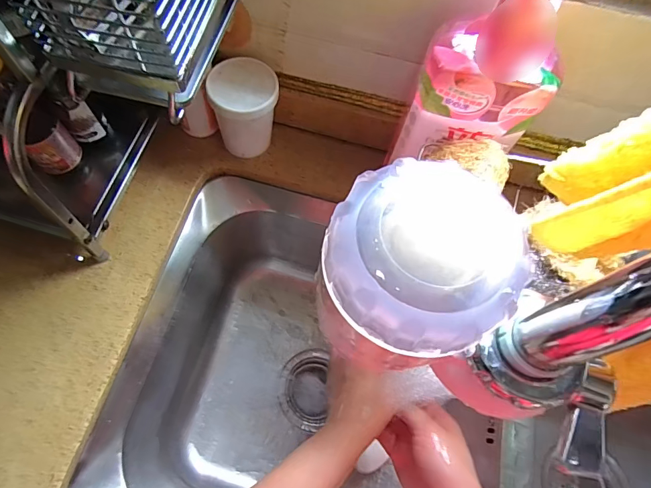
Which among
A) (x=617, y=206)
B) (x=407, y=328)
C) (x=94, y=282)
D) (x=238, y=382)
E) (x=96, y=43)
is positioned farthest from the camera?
(x=238, y=382)

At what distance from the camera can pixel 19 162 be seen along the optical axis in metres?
0.249

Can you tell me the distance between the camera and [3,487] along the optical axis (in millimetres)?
305

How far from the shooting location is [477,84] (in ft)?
0.953

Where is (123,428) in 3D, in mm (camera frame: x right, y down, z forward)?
(-192, 175, 364)

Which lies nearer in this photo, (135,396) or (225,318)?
(135,396)

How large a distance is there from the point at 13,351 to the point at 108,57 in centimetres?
28.4

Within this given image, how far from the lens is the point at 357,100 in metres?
0.435

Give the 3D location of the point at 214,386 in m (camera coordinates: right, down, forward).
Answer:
(-0.154, 0.196, 0.539)

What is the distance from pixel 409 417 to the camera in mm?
356

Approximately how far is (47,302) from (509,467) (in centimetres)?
46.9

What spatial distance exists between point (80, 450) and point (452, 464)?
31.3 centimetres

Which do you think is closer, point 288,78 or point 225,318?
point 288,78

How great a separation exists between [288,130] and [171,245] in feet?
0.636

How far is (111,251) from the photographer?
15.49 inches

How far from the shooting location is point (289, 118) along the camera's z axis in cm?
46.2

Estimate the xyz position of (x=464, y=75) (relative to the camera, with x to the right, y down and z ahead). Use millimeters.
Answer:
(96, -118, 287)

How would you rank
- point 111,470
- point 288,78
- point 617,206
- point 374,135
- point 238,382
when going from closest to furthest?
point 617,206 < point 111,470 < point 288,78 < point 374,135 < point 238,382

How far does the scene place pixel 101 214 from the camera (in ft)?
1.224

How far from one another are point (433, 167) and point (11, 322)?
409mm

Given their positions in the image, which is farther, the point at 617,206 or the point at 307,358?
the point at 307,358

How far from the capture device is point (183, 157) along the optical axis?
1.461 feet

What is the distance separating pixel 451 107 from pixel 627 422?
565 mm
